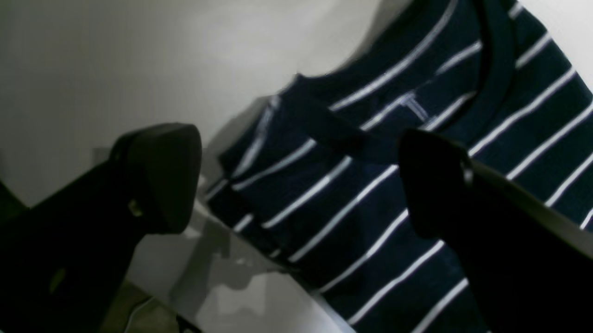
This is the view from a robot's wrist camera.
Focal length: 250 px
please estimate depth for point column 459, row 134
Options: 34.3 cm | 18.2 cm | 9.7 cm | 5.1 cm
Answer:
18.2 cm
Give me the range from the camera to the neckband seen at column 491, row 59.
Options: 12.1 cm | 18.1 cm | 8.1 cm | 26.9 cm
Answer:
18.1 cm
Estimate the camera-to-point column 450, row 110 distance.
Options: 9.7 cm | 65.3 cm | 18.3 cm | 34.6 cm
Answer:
18.3 cm
